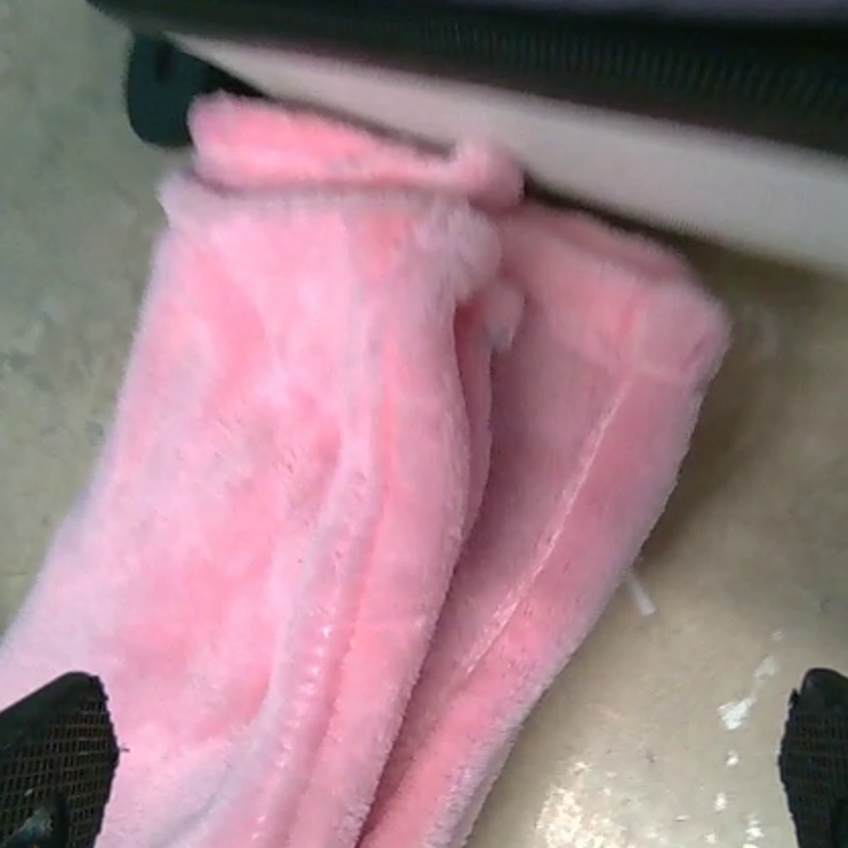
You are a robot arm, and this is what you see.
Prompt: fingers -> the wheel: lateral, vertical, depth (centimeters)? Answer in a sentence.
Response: The move is 10.1 cm left, 5.9 cm up and 23.9 cm forward.

